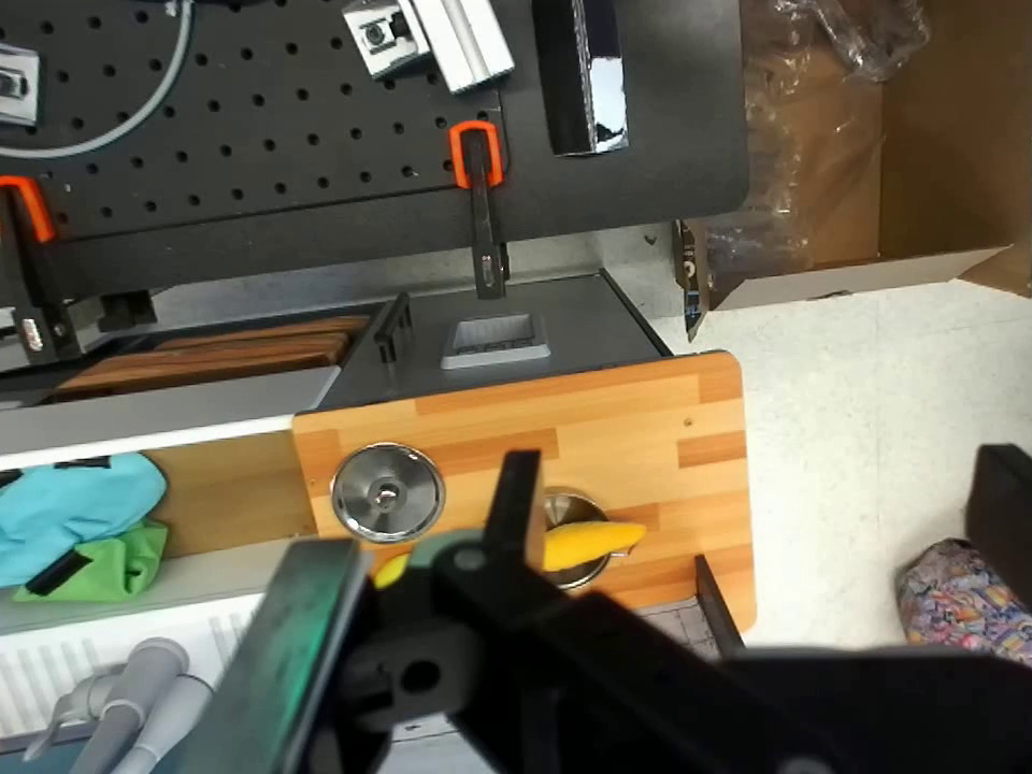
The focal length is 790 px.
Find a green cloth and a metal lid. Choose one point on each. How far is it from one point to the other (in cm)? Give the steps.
Green cloth: at (114, 576), depth: about 68.2 cm
Metal lid: at (386, 485), depth: about 69.5 cm
Offset in the image plane: about 24.3 cm
Depth offset = 69.5 - 68.2 = 1.3 cm
Straight-line distance = sqrt(offset in the image plane^2 + depth offset^2) = sqrt(24.3^2 + 1.3^2) = 24.3 cm
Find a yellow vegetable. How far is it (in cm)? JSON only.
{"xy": [582, 541], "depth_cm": 69.1}
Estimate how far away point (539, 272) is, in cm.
122.0
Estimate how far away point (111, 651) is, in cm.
69.2
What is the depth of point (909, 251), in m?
1.183
